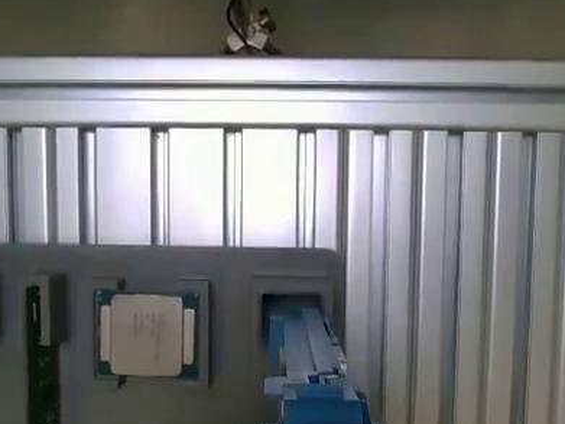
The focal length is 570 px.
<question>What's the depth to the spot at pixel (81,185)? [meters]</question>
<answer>0.308 meters</answer>
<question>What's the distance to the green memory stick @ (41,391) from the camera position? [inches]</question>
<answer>11.2 inches</answer>
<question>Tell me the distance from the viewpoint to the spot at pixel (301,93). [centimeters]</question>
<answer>31.0 centimeters</answer>
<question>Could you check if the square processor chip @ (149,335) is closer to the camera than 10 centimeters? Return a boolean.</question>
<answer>false</answer>
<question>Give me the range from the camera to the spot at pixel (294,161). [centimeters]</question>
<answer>30.8 centimeters</answer>
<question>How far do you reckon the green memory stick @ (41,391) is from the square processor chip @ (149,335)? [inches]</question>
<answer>2.6 inches</answer>
